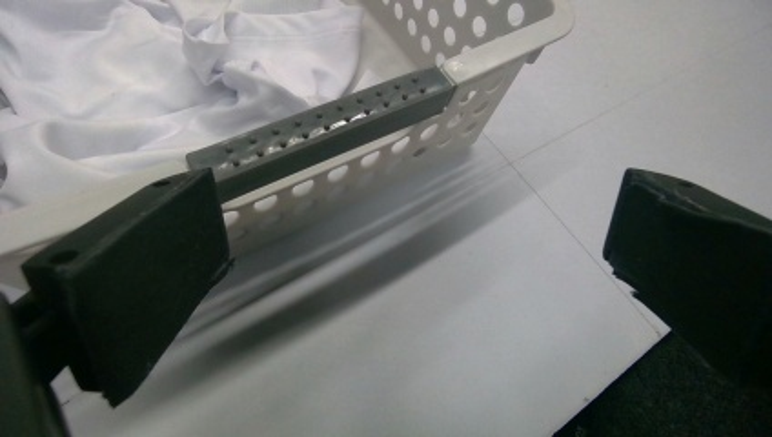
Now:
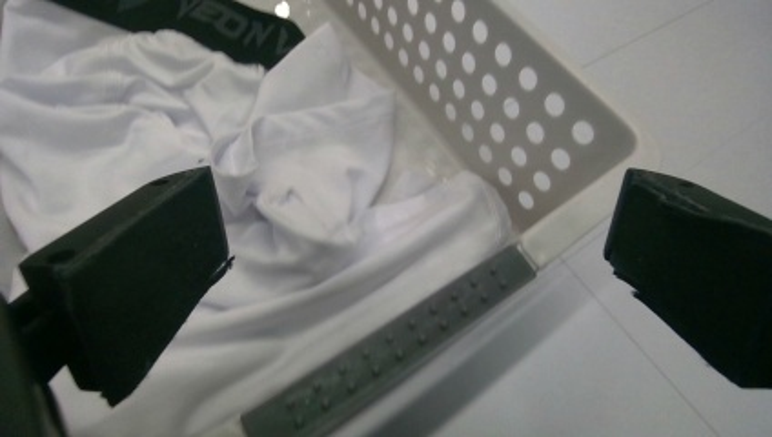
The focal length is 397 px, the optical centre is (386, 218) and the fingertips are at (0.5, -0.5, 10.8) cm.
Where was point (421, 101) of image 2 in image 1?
[388, 24]
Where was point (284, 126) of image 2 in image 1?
[257, 25]
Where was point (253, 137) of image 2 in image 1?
[225, 24]
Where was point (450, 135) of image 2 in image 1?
[411, 51]
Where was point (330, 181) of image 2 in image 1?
[298, 76]
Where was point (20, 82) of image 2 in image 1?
out of view
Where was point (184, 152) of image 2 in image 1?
[162, 37]
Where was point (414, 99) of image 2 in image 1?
[381, 23]
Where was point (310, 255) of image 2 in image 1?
[266, 100]
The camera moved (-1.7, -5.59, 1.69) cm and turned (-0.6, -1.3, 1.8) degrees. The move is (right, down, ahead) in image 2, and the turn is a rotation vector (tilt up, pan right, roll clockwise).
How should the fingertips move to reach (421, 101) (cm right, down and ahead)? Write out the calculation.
Same point in image 1: (388, 24)
Lens distortion: small
Without the rotation = (388, 24) rotated by (0.6, 1.3, -1.8) degrees = (391, 19)
Parallax in y = 19 - 101 = -82 px
Pixels from centre = 19 - 218 = -199 px
Depth = (focal length * move down - pixels from centre * move ahead) / parallax = (397 * (-5.59) - (-199) * 1.69) / (-82) = (-2219.23 - (-336.31)) / (-82) = -1882.92 / (-82) = 23.0 cm
Right of the camera = (x - centre x) * depth / focal length = (421 - 386) * 23.0 / 397 = 2.0 cm
Down from the camera = (y - centre y) * depth / focal length = (101 - 218) * 23.0 / 397 = -6.8 cm
Offset = (right, down, depth) - fingertips = (2.0, -6.8, 23.0) - (0.5, -0.5, 10.8) = (1.5, -6.3, 12.2) cm
Would closing now pinch that exact spot? no
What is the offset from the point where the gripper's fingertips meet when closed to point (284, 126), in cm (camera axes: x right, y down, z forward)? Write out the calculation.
Same point in image 1: (257, 25)
Lens distortion: small
Without the rotation = (257, 25) rotated by (0.6, 1.3, -1.8) degrees = (260, 25)
Parallax in y = 25 - 126 = -101 px
Pixels from centre = 25 - 218 = -193 px
Depth = (focal length * move down - pixels from centre * move ahead) / parallax = (397 * (-5.59) - (-193) * 1.69) / (-101) = (-2219.23 - (-326.17)) / (-101) = -1893.06 / (-101) = 18.7 cm
Right of the camera = (x - centre x) * depth / focal length = (284 - 386) * 18.7 / 397 = -4.8 cm
Down from the camera = (y - centre y) * depth / focal length = (126 - 218) * 18.7 / 397 = -4.3 cm
Offset = (right, down, depth) - fingertips = (-4.8, -4.3, 18.7) - (0.5, -0.5, 10.8) = (-5.3, -3.8, 7.9) cm
Would closing now pinch that exact spot? no
